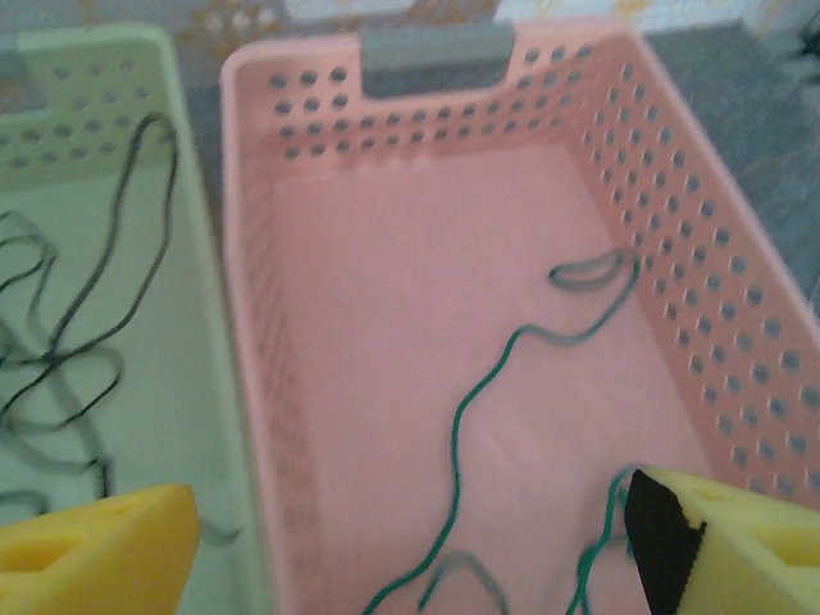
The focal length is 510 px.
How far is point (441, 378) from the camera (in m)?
0.254
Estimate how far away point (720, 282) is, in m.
0.225
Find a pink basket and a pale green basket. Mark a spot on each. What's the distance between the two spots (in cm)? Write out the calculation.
Pink basket: pixel (245, 256), depth ≈ 19.3 cm
Pale green basket: pixel (194, 333), depth ≈ 25.3 cm
Gap in the image plane ≈ 5.6 cm
Depth gap = 25.3 - 19.3 = 6.0 cm
Distance = sqrt(gap in the image plane^2 + depth gap^2) = sqrt(5.6^2 + 6.0^2) = 8.2 cm
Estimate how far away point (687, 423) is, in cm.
25.3
